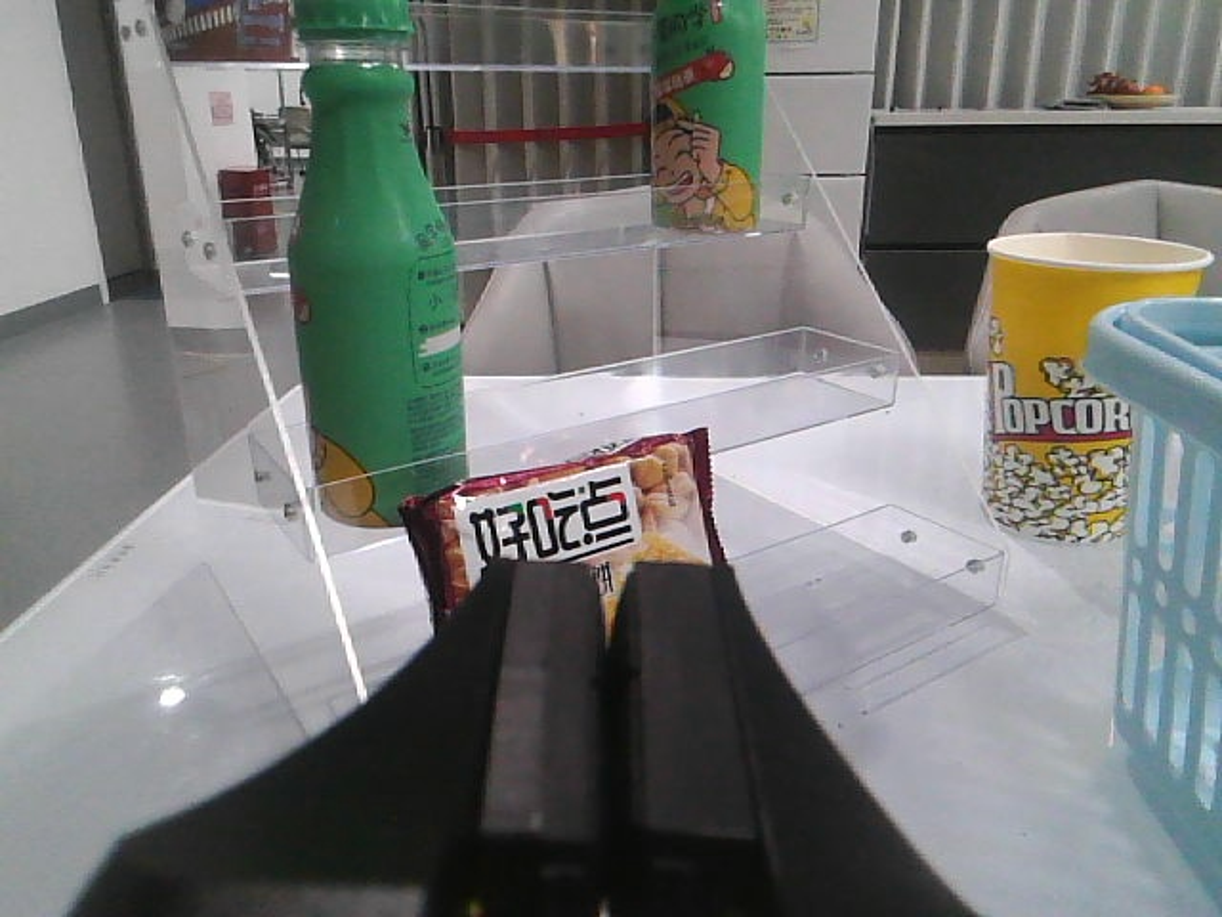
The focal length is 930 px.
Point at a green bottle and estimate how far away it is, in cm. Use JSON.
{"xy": [373, 289], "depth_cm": 35.3}
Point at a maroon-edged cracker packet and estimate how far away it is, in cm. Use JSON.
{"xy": [573, 526], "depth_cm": 37.3}
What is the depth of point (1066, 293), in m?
0.528
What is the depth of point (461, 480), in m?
0.385
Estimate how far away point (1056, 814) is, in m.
0.369
